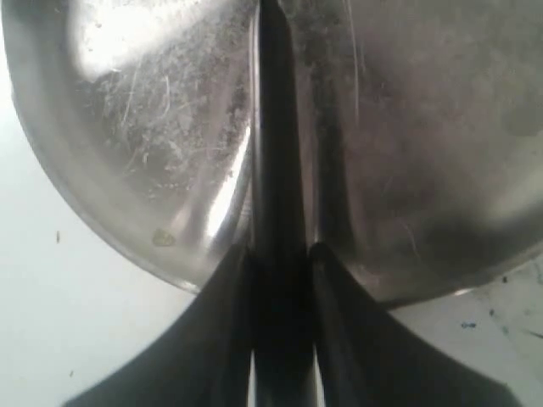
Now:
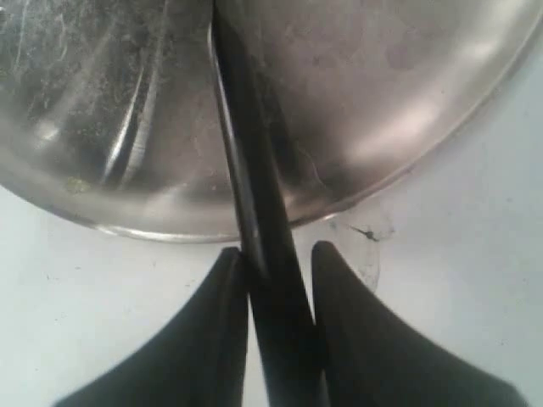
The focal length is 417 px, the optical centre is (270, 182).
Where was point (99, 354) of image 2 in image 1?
out of view
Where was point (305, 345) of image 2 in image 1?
moved
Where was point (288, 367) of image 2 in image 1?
moved
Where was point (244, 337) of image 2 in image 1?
on the gripper
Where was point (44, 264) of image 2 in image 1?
hidden
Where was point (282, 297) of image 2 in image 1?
moved
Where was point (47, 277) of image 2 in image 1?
hidden
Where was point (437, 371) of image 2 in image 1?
on the gripper
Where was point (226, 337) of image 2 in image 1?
on the gripper
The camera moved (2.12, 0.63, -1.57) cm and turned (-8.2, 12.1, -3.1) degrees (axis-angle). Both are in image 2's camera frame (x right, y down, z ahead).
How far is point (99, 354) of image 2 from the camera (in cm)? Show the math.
In image 1: out of view, so can't triangulate
Estimated depth ~ 19.0 cm
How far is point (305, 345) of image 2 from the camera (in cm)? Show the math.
In image 1: it moved, so can't triangulate
Estimated depth ~ 10.3 cm
